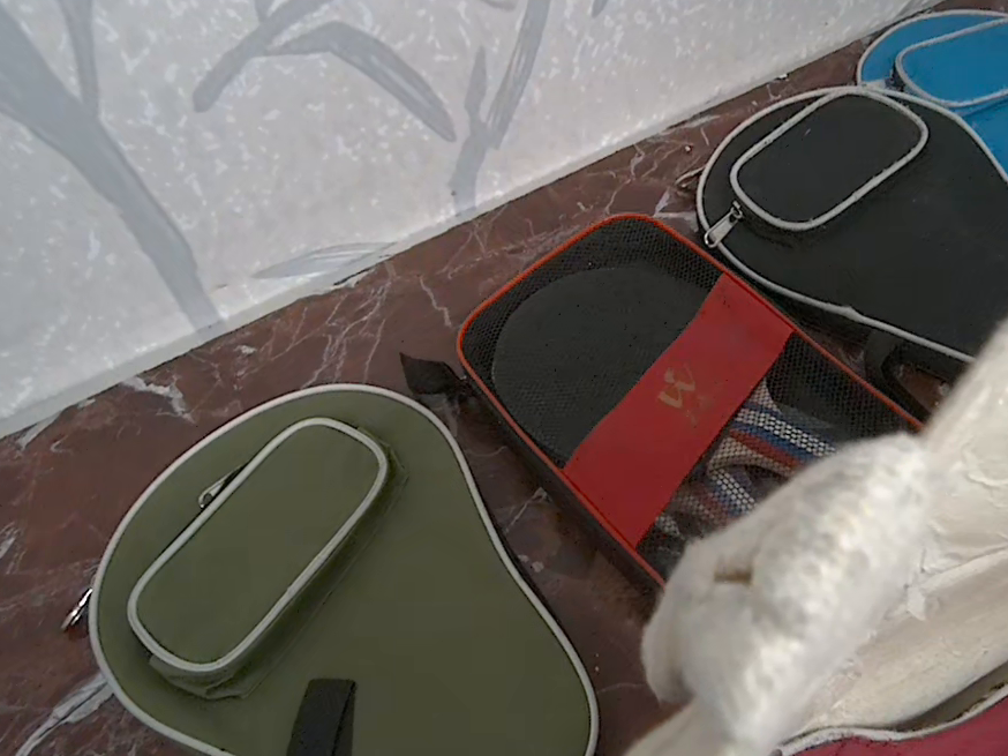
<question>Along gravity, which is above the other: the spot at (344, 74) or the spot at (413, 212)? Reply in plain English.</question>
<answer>It's the spot at (344, 74).</answer>
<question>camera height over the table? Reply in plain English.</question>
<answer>The camera is at 38.6 centimeters.</answer>
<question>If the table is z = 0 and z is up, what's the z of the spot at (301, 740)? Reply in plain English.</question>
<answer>It's 1.6 centimeters up.</answer>
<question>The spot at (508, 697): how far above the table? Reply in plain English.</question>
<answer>Its height is 1.7 centimeters.</answer>
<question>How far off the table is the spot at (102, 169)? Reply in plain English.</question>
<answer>Its height is 10.9 centimeters.</answer>
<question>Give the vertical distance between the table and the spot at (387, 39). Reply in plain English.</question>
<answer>Its height is 12.1 centimeters.</answer>
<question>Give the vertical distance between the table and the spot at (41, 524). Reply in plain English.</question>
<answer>Its height is 0.0 centimeters.</answer>
